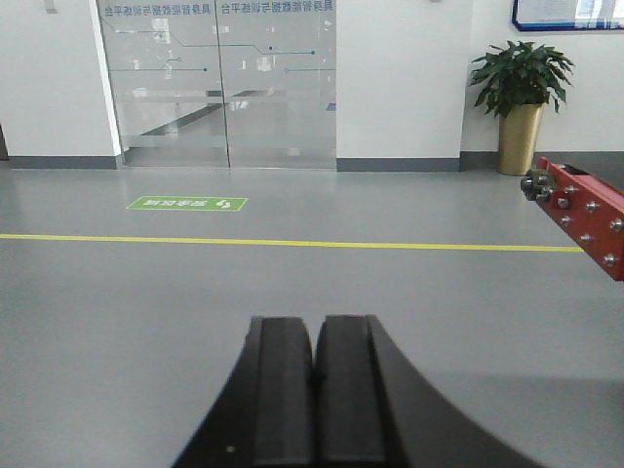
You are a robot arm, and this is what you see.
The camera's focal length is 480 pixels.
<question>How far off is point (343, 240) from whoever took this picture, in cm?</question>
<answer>around 247.9 centimetres</answer>
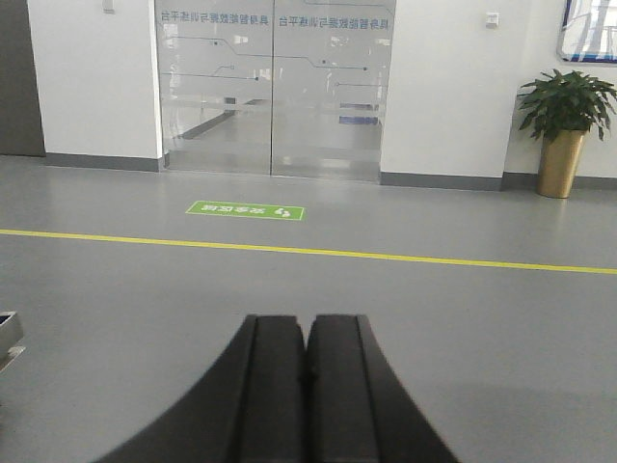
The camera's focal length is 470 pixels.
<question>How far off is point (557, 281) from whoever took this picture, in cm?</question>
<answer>around 224.3 centimetres</answer>
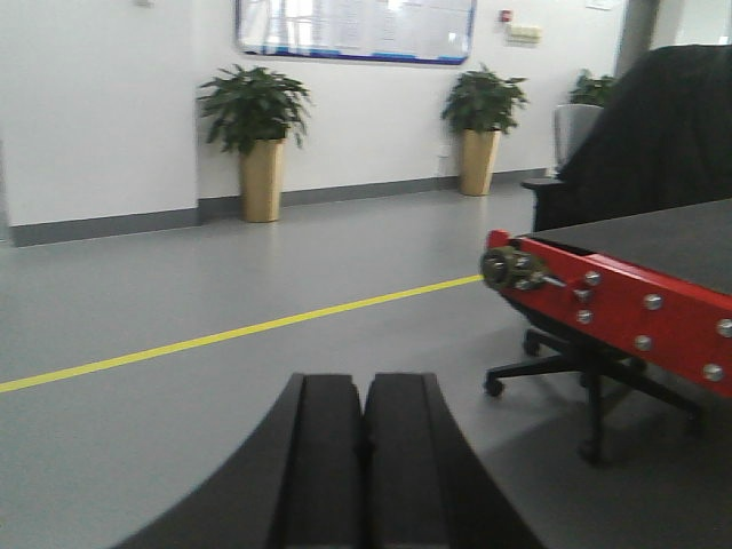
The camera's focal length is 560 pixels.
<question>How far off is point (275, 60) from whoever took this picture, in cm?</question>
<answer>around 367.7 centimetres</answer>
